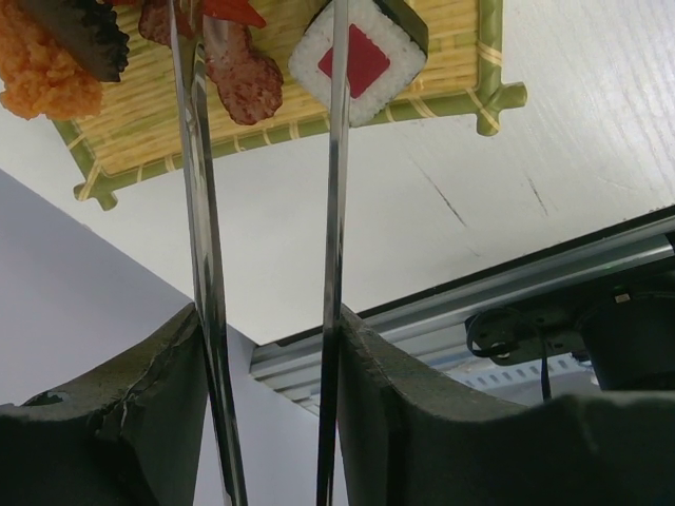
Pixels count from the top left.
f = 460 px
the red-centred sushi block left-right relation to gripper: Right
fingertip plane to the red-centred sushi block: 3.2 in
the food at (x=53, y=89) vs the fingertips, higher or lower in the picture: Higher
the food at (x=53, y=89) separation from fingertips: 5.1 in
